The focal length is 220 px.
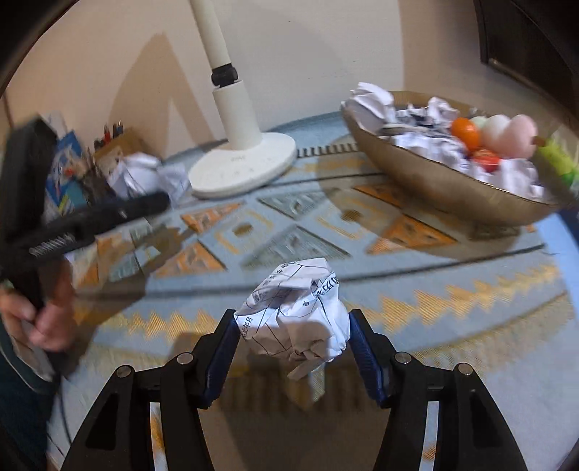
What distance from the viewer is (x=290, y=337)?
0.095m

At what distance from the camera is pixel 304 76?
0.281m

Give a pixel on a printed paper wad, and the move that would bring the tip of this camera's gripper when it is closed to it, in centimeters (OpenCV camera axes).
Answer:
(300, 312), offset (0.3, -1.0, -3.1)

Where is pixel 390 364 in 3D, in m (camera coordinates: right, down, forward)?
(0.036, 0.040, 0.069)

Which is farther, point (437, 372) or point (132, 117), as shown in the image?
point (132, 117)

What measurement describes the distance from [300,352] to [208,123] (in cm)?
40.4

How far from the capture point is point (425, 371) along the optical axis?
61 mm

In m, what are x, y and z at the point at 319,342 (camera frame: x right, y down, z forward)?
(0.012, 0.038, 0.090)

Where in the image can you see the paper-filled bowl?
(434, 181)

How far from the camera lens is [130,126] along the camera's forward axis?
307 millimetres

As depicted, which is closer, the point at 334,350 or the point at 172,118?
the point at 334,350

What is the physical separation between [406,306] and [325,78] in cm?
36.8

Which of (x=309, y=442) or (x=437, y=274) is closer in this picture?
(x=309, y=442)

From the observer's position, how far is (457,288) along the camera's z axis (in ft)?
0.314

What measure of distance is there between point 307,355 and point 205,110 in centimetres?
40.8

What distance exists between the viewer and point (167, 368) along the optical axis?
2.54 inches

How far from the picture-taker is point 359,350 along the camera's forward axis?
0.085 m

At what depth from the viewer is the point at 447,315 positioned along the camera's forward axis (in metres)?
0.089

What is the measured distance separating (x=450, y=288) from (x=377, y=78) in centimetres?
37.4
